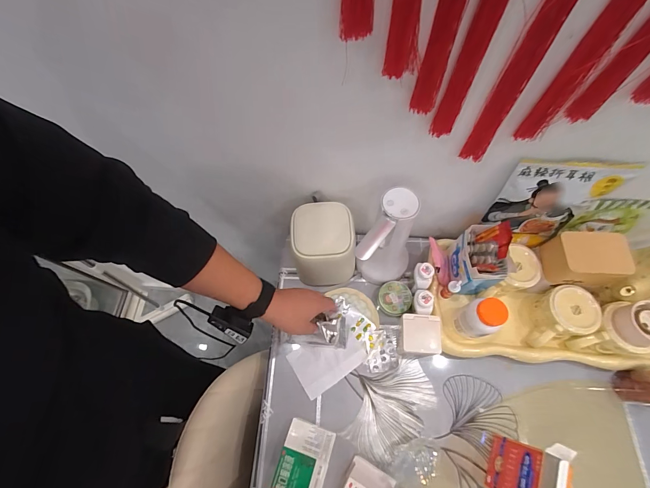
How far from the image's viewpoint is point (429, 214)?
65.8 cm

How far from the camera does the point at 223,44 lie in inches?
15.08

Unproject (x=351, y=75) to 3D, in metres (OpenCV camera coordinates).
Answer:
(0.031, -0.193, 0.361)

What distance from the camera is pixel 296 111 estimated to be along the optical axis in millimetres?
475

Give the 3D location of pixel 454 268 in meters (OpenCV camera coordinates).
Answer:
(0.256, 0.049, 0.622)

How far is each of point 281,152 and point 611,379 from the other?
2.514 ft

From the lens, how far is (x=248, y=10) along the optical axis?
0.316 metres

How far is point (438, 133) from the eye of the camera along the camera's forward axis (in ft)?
1.386

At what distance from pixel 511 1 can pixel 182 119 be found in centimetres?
45.9

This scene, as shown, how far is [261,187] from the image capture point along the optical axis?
64.6 cm

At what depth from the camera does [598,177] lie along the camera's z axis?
46.7 cm

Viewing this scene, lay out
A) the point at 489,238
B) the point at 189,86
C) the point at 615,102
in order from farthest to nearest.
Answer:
the point at 489,238, the point at 189,86, the point at 615,102

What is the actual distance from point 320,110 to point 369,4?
0.175 meters

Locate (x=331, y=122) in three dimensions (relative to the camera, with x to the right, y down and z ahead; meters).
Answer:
(0.009, -0.180, 0.465)

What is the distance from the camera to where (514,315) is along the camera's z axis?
638 millimetres

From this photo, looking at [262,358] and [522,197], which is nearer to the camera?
[522,197]

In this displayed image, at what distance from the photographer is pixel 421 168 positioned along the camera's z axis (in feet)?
1.672

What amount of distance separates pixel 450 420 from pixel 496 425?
0.083 meters

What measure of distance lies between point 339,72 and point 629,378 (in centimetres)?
72.4

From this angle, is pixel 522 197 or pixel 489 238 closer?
pixel 522 197

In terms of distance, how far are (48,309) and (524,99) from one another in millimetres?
569

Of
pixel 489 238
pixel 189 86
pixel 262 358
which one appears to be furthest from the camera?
pixel 262 358

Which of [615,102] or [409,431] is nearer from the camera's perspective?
[615,102]
